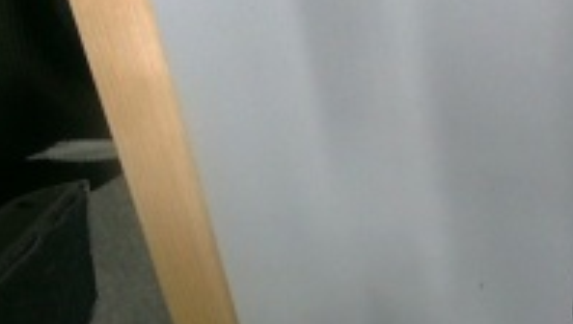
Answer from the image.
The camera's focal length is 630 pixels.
Looking through the camera, the point at (418, 91) is about 0.176 m away.
From the viewpoint of this photo, the point at (473, 36) is 0.169 m away.
The point at (363, 183) lies at roughly 0.187 m from the camera.
From where the picture was taken, the point at (99, 154) is about 0.317 m away.
Seen from the camera, the point at (533, 166) lies at a depth of 0.177 m.
From where the picture was taken, the point at (238, 177) is about 0.193 m away.
The distance of the point at (363, 183) from the point at (473, 36) is about 0.051 m.
